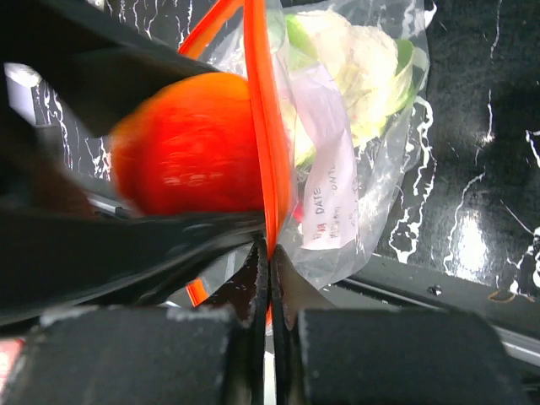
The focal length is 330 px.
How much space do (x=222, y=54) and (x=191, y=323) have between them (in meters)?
0.374

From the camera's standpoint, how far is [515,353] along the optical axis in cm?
26.3

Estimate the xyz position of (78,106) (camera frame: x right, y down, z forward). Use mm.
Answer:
(-78, -40, 131)

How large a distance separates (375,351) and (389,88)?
0.866ft

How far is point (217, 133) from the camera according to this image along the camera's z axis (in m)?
0.115

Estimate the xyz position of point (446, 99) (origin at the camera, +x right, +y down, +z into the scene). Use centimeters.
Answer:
(13.5, -8.3, 25.5)

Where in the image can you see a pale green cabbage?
(354, 67)

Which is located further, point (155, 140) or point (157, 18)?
point (157, 18)

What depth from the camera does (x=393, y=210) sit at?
29.4 centimetres

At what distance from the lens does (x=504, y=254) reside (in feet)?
0.831

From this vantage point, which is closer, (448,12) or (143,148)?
(143,148)

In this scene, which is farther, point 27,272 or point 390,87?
point 390,87

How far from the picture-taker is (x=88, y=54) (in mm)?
107

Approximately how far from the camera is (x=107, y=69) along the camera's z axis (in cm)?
11.5

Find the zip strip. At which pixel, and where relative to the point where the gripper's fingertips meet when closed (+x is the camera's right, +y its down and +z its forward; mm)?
(258, 126), offset (-3, -47, -34)

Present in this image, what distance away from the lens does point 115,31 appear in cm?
10.7

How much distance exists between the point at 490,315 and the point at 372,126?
18.5 centimetres

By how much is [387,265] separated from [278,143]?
23.2cm

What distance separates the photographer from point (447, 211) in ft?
0.886
